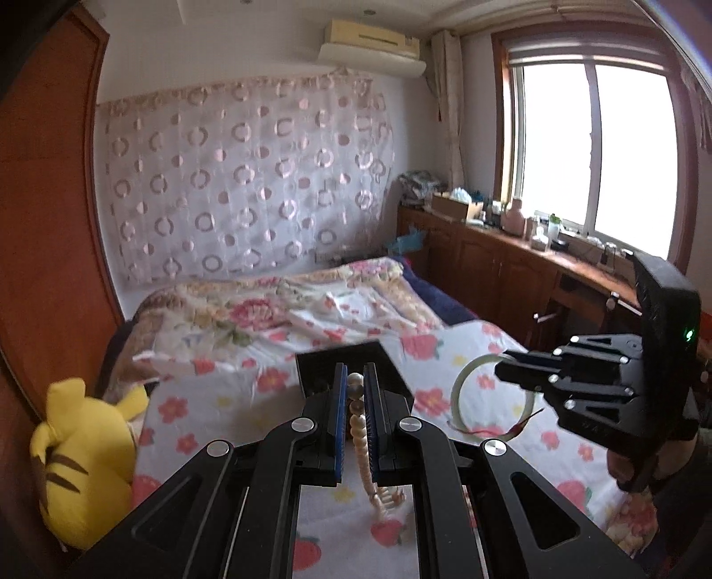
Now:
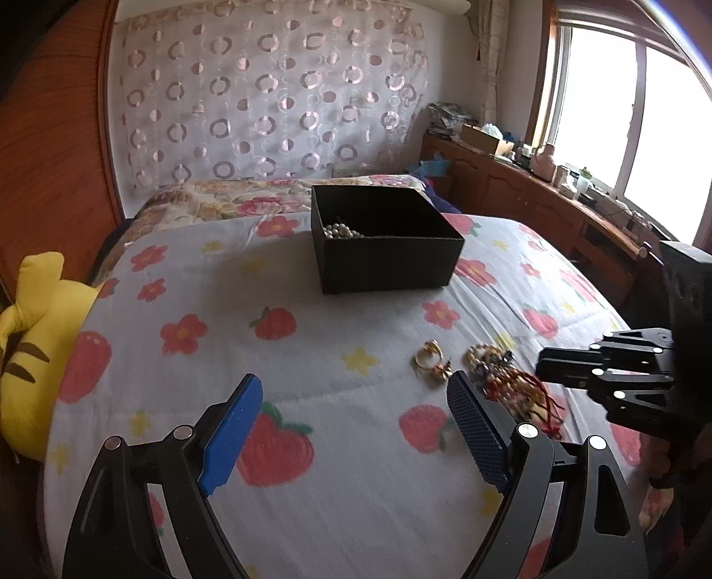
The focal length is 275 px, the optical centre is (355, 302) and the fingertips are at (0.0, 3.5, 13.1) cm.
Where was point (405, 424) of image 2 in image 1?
[375, 531]
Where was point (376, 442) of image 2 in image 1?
[357, 544]
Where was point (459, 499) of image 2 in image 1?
[411, 569]
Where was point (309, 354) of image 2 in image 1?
[311, 493]
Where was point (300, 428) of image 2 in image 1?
[311, 538]
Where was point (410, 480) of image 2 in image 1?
[379, 561]
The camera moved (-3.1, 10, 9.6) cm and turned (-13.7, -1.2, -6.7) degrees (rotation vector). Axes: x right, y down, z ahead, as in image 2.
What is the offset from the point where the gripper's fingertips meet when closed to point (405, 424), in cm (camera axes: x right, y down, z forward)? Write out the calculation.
Same point in image 1: (375, 531)
Lens distortion: too large to triangulate
Depth by eye ≈ 15.6 cm
Right of the camera ≈ 3.1 cm
Down from the camera ≈ 7.5 cm
Offset = (right, down, depth) - fingertips = (3.1, 7.5, 15.6) - (0.0, 3.5, 13.1) = (3.1, 4.0, 2.5) cm
If I closed now, would that point be between the fingertips? no
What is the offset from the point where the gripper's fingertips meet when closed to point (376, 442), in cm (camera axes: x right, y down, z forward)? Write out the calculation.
Same point in image 1: (357, 544)
Lens distortion: too large to triangulate
Depth by eye ≈ 14.6 cm
Right of the camera ≈ 1.2 cm
Down from the camera ≈ 8.2 cm
Offset = (right, down, depth) - fingertips = (1.2, 8.2, 14.6) - (0.0, 3.5, 13.1) = (1.2, 4.7, 1.5) cm
If I closed now, would that point be between the fingertips? no
